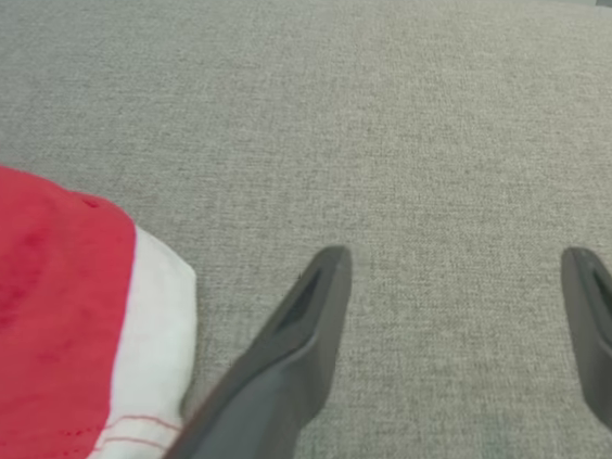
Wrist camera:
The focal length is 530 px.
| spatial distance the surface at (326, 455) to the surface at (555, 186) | 5.1 inches |
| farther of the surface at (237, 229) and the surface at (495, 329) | the surface at (237, 229) |
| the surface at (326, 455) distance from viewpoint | 5.3 inches |
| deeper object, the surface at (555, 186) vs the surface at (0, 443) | the surface at (555, 186) |
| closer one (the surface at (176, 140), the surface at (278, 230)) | the surface at (278, 230) |
